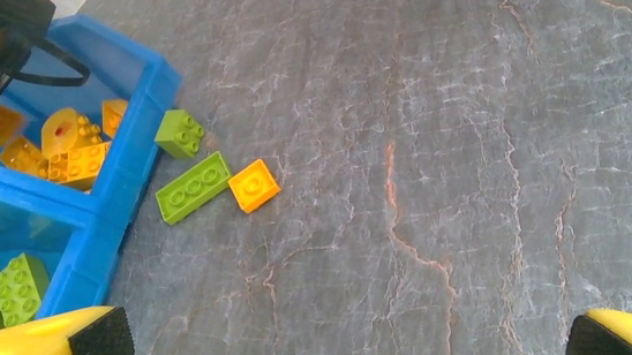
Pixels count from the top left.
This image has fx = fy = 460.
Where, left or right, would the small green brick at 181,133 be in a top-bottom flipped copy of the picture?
Left
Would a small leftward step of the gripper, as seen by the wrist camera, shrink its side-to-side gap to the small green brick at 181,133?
Yes
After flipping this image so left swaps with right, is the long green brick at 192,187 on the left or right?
Right
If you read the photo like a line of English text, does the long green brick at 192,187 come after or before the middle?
Before
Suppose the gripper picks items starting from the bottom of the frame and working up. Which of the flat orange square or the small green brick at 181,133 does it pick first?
The flat orange square
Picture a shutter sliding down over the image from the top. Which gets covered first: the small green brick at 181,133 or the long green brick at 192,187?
The small green brick
